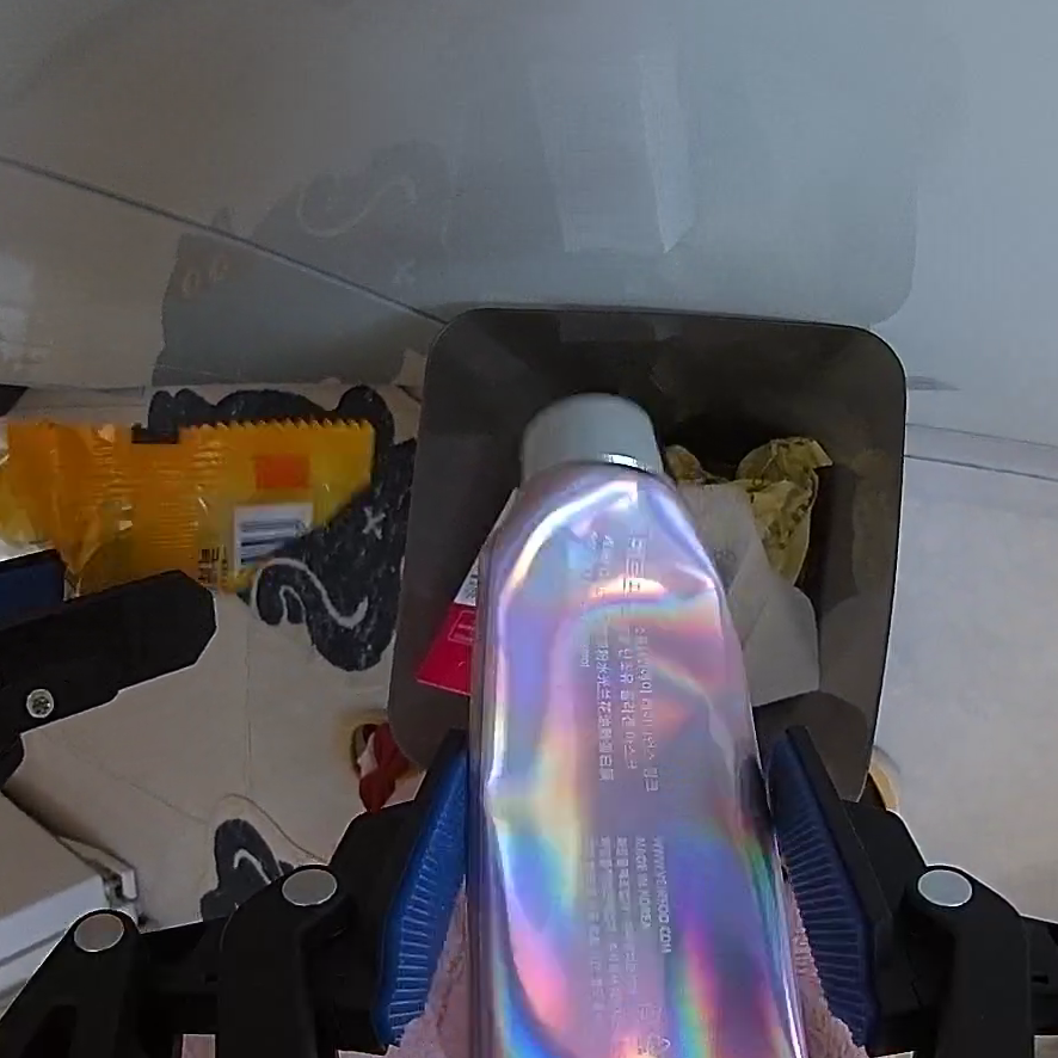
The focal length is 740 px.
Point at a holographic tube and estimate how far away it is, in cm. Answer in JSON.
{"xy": [634, 989], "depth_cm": 9.0}
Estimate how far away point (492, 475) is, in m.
0.35
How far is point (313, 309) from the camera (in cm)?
34.5
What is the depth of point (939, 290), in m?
0.20
